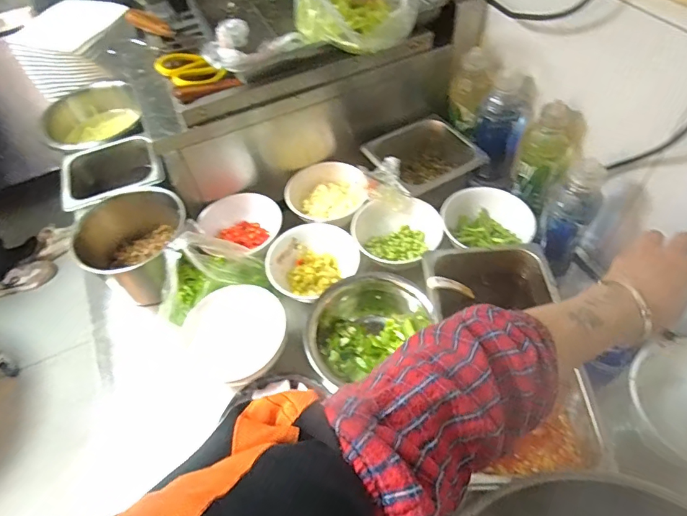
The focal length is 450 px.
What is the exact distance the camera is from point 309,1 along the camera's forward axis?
28.70 inches

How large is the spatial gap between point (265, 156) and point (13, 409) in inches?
60.75

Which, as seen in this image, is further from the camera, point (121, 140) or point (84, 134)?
point (84, 134)

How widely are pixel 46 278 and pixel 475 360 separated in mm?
2110

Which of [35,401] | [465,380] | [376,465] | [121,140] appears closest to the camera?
[376,465]

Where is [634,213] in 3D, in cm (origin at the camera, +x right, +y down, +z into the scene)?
(41.6, -6.4, 64.3)

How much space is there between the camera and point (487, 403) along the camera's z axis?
10.33 inches

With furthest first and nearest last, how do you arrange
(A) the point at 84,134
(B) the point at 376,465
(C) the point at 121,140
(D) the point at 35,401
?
(D) the point at 35,401
(A) the point at 84,134
(C) the point at 121,140
(B) the point at 376,465

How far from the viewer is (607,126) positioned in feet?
2.122

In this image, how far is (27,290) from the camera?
6.280ft

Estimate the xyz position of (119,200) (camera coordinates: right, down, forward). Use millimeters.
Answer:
(-391, -100, 786)

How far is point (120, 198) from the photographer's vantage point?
0.786m

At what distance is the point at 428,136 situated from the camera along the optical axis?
87.1cm

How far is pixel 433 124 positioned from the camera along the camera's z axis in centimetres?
86.4

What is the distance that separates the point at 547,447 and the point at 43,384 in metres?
1.849

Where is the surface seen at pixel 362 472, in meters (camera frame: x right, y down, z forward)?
(0.008, 0.095, 0.199)

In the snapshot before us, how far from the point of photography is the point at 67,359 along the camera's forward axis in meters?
1.715

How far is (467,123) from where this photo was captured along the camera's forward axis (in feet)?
2.684

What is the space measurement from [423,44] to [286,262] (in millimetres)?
434

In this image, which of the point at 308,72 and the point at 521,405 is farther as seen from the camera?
the point at 308,72

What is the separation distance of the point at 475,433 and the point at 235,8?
87.1cm

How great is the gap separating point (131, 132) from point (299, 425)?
34.51 inches

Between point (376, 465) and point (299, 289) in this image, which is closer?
point (376, 465)
